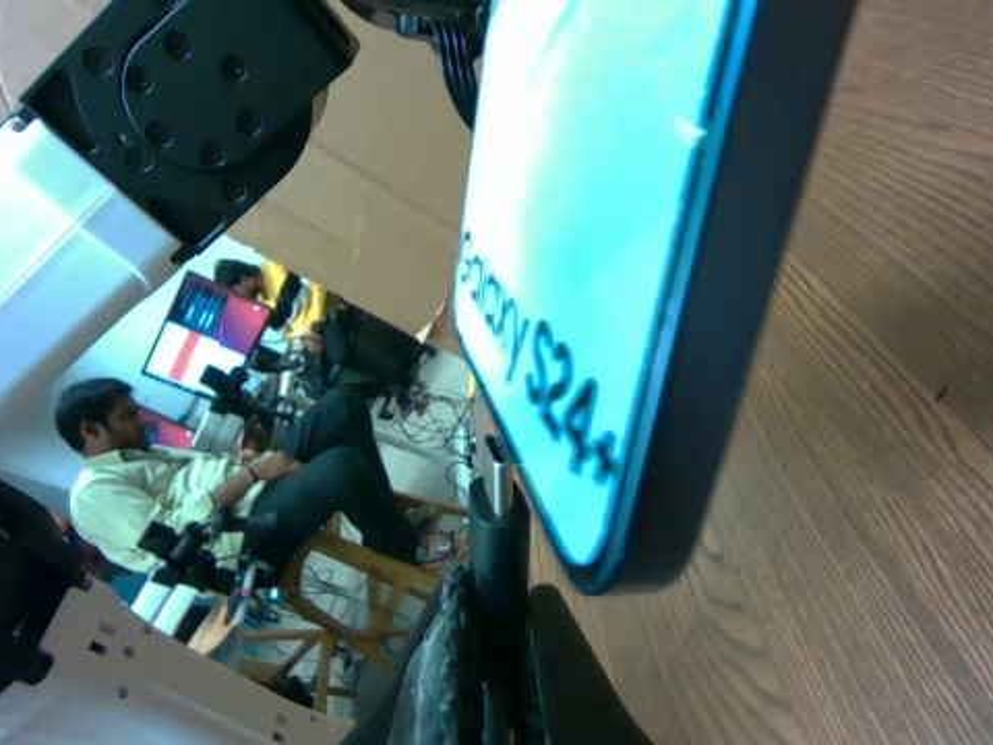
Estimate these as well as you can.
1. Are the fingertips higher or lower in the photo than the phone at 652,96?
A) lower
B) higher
A) lower
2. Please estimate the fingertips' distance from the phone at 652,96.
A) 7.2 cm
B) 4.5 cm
A) 7.2 cm
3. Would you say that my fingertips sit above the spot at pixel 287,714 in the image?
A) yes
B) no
A) yes
